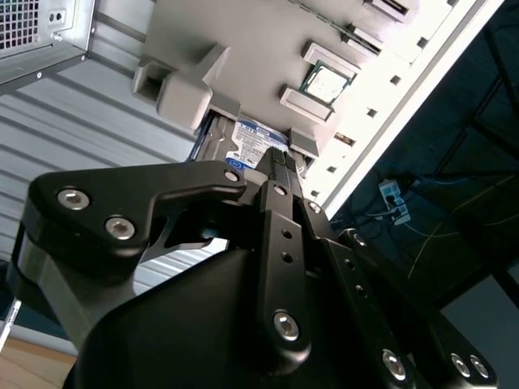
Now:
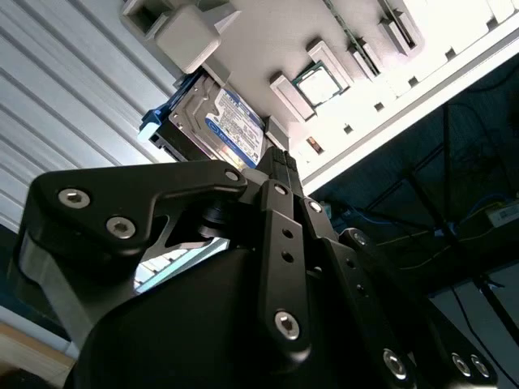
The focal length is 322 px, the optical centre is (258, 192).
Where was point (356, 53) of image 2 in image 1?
[350, 41]
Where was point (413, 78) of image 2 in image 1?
[422, 38]
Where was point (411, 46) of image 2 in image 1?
[404, 12]
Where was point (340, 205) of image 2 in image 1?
[407, 177]
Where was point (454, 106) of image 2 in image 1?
[500, 31]
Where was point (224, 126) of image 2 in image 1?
[245, 158]
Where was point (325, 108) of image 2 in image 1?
[340, 102]
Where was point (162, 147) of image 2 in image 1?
hidden
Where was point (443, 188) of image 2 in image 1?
[517, 122]
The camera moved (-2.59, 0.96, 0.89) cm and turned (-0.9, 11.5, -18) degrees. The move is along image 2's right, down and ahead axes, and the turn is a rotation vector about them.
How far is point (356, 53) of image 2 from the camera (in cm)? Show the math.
In image 1: (350, 41)
Lens distortion: small
Corrected for the turn = (350, 41) rotated by (0.9, -11.5, 18) degrees = (325, 67)
Disparity in x = 325 - 356 = -31 px
Pixels from centre = 325 - 258 = 67 px
Depth = (focal length * move right - pixels from centre * move ahead) / disparity = (322 * (-2.59) - 67 * 0.89) / (-31) = (-833.98 - 59.63) / (-31) = -893.61 / (-31) = 28.8 cm
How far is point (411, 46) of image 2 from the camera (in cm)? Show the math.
In image 1: (404, 12)
Lens distortion: small
Corrected for the turn = (404, 12) rotated by (0.9, -11.5, 18) degrees = (378, 61)
Disparity in x = 378 - 411 = -33 px
Pixels from centre = 378 - 258 = 120 px
Depth = (focal length * move right - pixels from centre * move ahead) / disparity = (322 * (-2.59) - 120 * 0.89) / (-33) = (-833.98 - 106.8) / (-33) = -940.78 / (-33) = 28.5 cm
